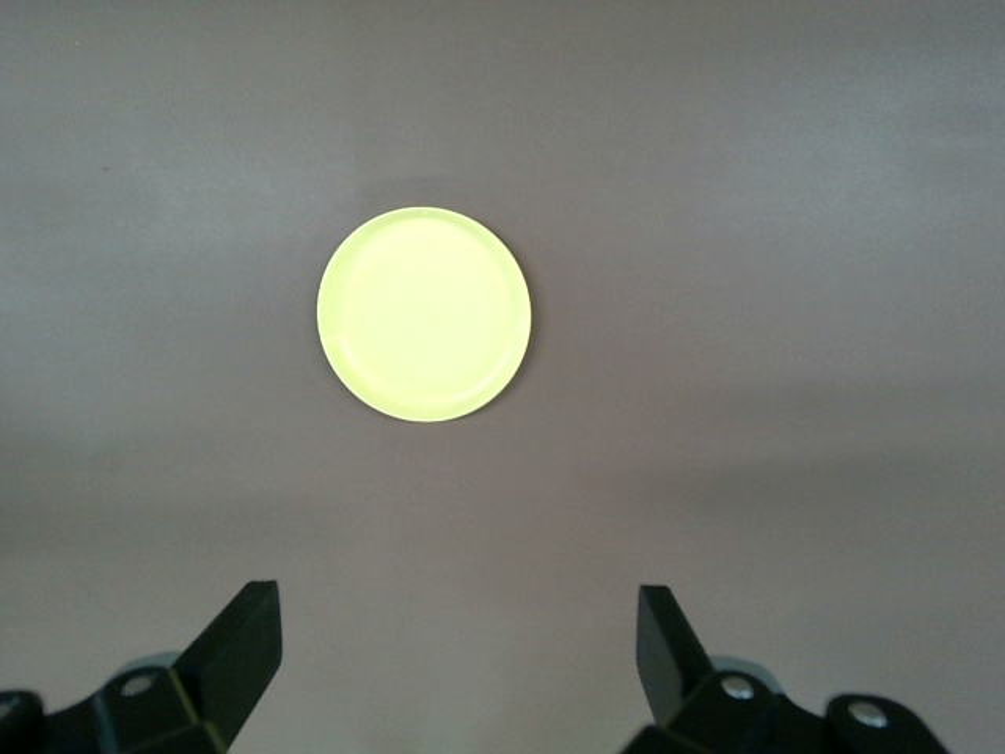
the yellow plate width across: 7 in
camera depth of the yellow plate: 21 in
